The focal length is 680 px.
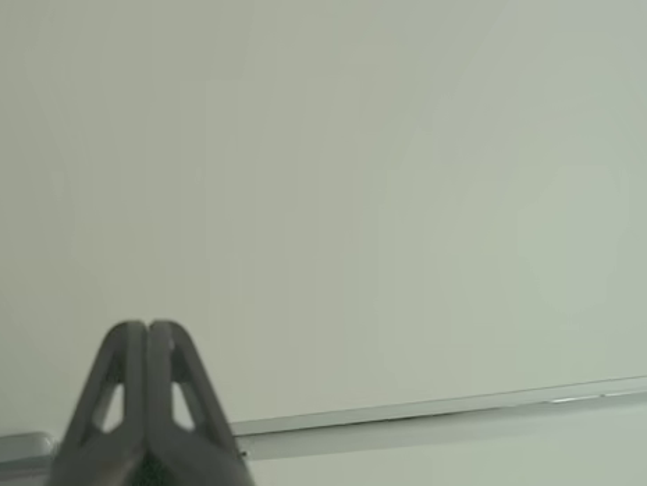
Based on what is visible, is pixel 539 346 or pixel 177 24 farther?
pixel 539 346

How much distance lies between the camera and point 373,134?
70.3 cm

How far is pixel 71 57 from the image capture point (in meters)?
0.610

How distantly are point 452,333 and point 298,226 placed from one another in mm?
238

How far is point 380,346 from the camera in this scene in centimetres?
83.4

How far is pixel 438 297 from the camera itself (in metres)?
0.812

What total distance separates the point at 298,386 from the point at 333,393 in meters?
0.046

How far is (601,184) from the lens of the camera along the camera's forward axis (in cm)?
77.5

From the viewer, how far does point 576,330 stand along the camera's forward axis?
0.866 m

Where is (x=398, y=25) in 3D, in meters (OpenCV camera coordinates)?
(0.064, -0.195, 0.657)

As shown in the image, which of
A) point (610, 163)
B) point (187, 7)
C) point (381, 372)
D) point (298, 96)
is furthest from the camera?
point (381, 372)

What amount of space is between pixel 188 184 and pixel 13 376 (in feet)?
1.116

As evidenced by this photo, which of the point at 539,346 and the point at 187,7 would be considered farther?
the point at 539,346

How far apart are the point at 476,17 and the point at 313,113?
0.163 m

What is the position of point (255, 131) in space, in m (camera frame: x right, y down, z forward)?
(-0.067, -0.109, 0.679)

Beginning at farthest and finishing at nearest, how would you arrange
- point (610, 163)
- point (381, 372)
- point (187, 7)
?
point (381, 372)
point (610, 163)
point (187, 7)

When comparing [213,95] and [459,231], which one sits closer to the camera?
[213,95]

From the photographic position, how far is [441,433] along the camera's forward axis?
0.912 metres

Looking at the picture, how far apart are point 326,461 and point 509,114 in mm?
486

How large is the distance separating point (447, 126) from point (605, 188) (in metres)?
0.188

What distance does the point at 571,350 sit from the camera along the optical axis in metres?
0.880

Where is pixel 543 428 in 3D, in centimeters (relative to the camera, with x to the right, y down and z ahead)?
(27.3, 23.6, 92.2)

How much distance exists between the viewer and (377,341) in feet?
2.727
